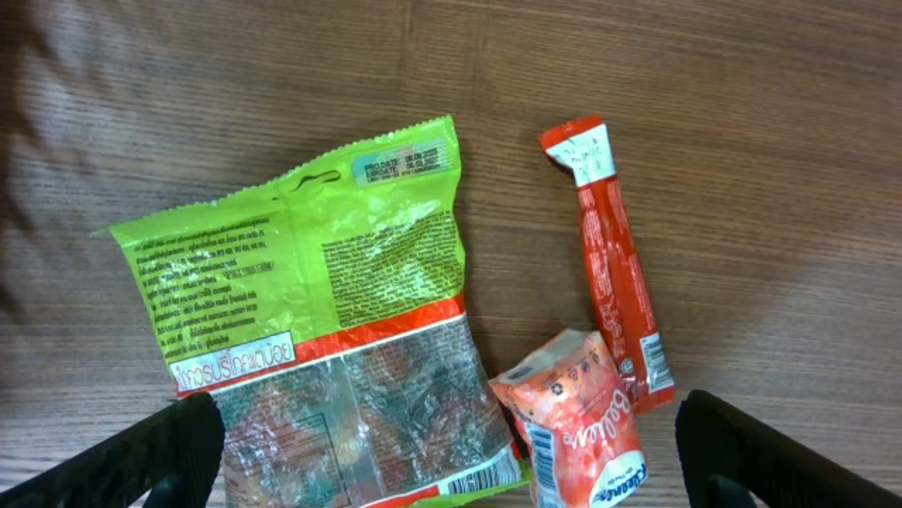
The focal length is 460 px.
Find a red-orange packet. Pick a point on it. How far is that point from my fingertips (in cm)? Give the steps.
Where the fingertips would meet: at (448, 417), depth ≈ 9.5 cm
Red-orange packet: at (574, 141), depth ≈ 21.8 cm
Ahead = object depth - fingertip depth = 21.8 - 9.5 = 12.3 cm
Right of the fingertips ≈ 5.9 cm
Down from the fingertips ≈ -8.8 cm
Straight-line distance = sqrt(ahead^2 + right^2 + down^2) = sqrt(12.3^2 + 5.9^2 + (-8.8)^2) = 16.2 cm
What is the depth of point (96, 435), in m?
0.196
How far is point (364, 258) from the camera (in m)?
0.192
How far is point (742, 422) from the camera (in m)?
0.077
